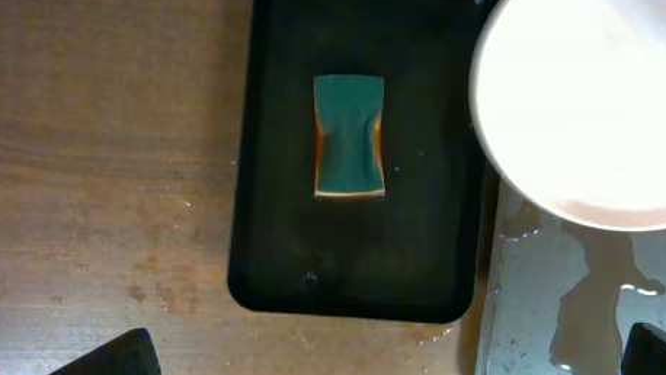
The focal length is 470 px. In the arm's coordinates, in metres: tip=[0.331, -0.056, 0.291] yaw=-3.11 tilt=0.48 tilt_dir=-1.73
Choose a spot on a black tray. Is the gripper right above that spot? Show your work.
Black tray: pixel (371, 257)
Where the gripper would land: (357, 228)
Error right in the image ≈ 0.012 m
Error up in the image ≈ -0.024 m
Image right, in the arm's axes = (cos(yaw), sin(yaw)) = (cos(-3.11), sin(-3.11)) = (-1.000, -0.032)
Image up, in the arm's axes = (-sin(yaw), cos(yaw)) = (0.032, -1.000)
Move = error right * image right + error up * image up = 0.012 * (-1.000, -0.032) + (-0.024) * (0.032, -1.000) = (-0.013, 0.024) m
Target = tip + move = (0.331, -0.056) + (-0.013, 0.024) = (0.318, -0.032) m
Length of the move = sqrt((-0.013)^2 + 0.024^2) = 0.027 m
Lined up (within 0.02 m)? 0.027 >= 0.02, so no
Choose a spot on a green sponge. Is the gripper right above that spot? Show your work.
Green sponge: pixel (349, 95)
Where the gripper would land: (357, 228)
Error right in the image ≈ -0.009 m
Error up in the image ≈ 0.105 m
Image right, in the arm's axes = (cos(yaw), sin(yaw)) = (cos(-3.11), sin(-3.11)) = (-1.000, -0.032)
Image up, in the arm's axes = (-sin(yaw), cos(yaw)) = (0.032, -1.000)
Move = error right * image right + error up * image up = -0.009 * (-1.000, -0.032) + 0.105 * (0.032, -1.000) = (0.012, -0.105) m
Target = tip + move = (0.331, -0.056) + (0.012, -0.105) = (0.343, -0.161) m
Length of the move = sqrt(0.012^2 + (-0.105)^2) = 0.106 m
Lined up (within 0.02 m)? 0.106 >= 0.02, so no
